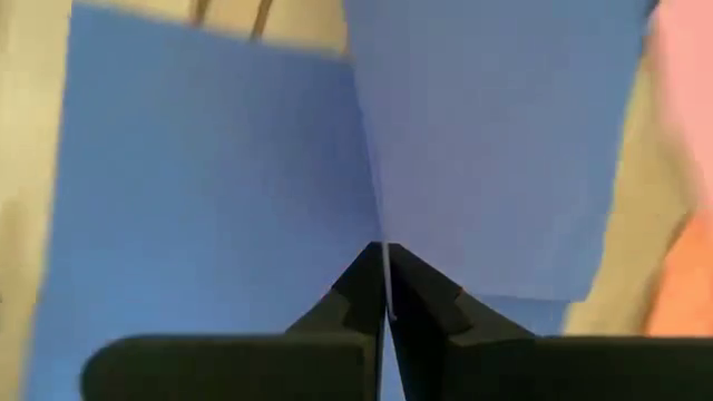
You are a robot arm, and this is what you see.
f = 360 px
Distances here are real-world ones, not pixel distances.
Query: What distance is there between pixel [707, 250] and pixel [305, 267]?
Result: 24.4 cm.
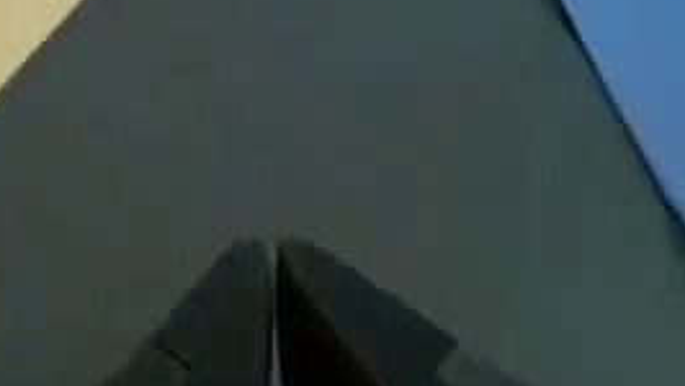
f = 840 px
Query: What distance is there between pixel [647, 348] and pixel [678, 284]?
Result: 2.2 cm.
